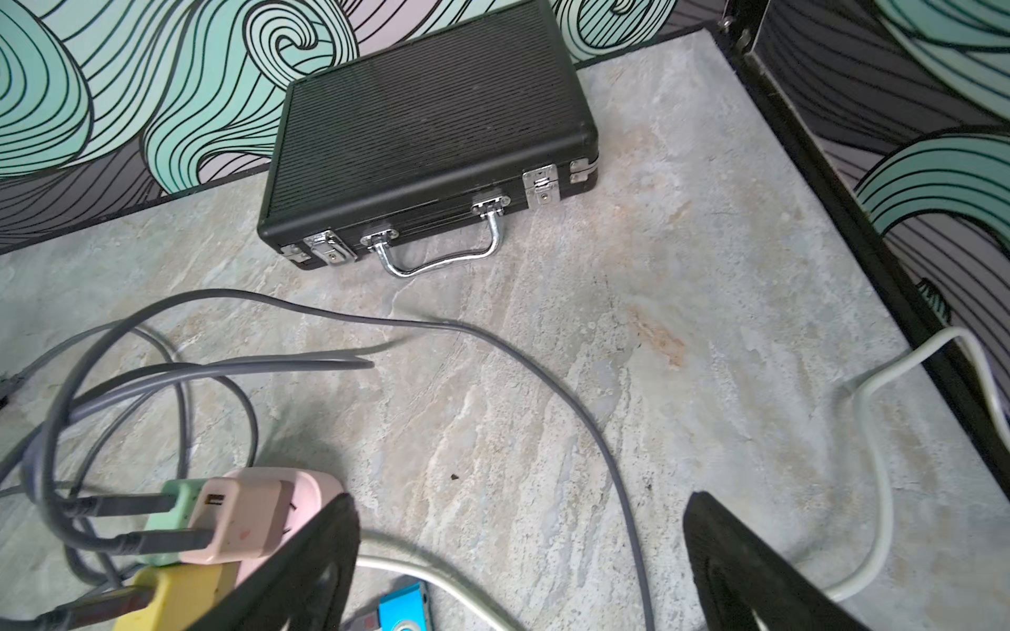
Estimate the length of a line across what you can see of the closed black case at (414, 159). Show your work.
Actual span ≈ 29.6 cm
Endpoints: (259, 215), (586, 99)
Apparent span = √((586 − 259)² + (215 − 99)²) = 347 px
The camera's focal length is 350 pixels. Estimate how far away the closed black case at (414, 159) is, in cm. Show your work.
Distance from the camera = focal length × actual span ÷ apparent span = 350 × 29.6 ÷ 347 = 29.9 cm
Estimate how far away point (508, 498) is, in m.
0.247
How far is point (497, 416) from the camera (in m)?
0.271
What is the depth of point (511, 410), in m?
0.271
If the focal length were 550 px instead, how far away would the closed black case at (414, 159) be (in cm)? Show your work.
Distance from the camera = focal length × actual span ÷ apparent span = 550 × 29.6 ÷ 347 = 46.9 cm
